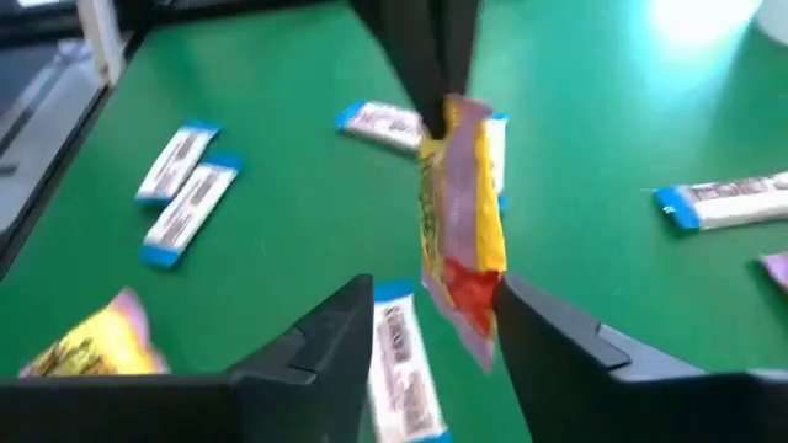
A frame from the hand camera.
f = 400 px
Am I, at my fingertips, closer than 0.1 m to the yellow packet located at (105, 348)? No
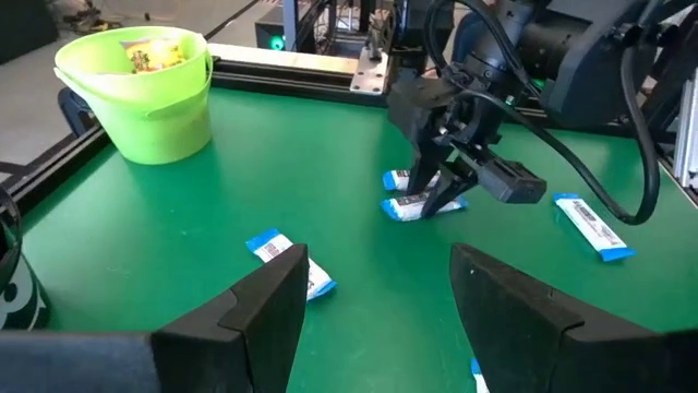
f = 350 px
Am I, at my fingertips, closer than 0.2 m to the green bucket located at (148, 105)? No
